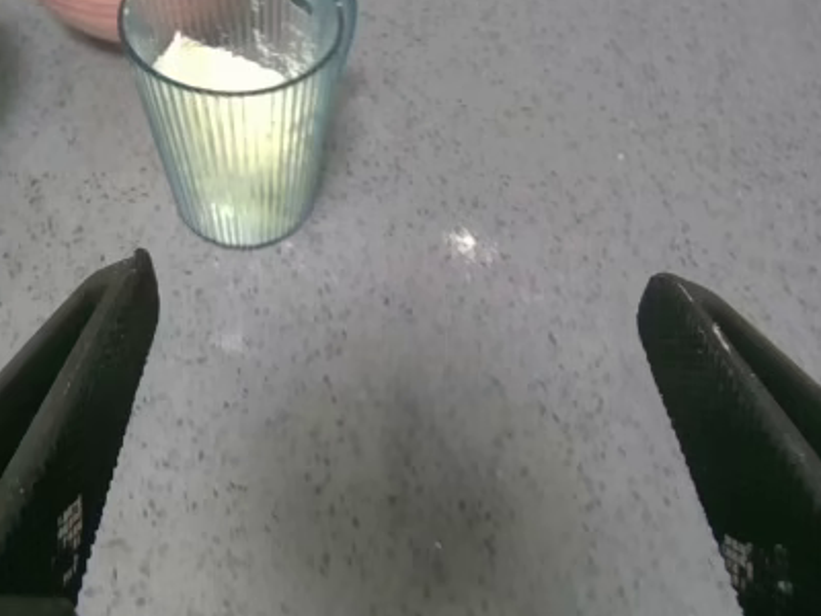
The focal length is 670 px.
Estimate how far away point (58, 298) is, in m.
0.309
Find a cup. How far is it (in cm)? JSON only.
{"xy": [239, 1], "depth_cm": 29.1}
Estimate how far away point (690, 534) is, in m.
0.282
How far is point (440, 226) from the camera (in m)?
0.346
